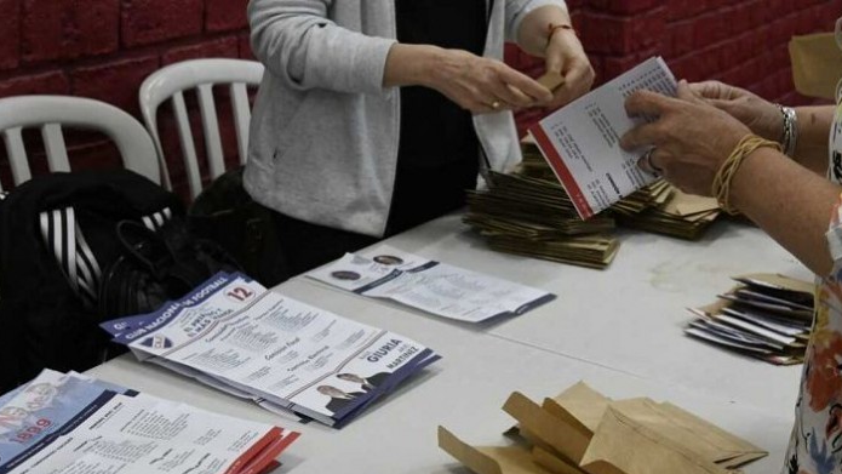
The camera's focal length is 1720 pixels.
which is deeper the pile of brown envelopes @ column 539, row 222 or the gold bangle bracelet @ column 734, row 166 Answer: The pile of brown envelopes, by depth.
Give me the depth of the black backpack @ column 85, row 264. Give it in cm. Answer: The black backpack @ column 85, row 264 sits about 209.8 cm away.
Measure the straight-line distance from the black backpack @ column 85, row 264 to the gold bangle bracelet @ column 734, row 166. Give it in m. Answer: ~0.883 m
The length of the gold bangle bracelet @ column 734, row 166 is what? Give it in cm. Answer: Best guess, 6.9 cm.
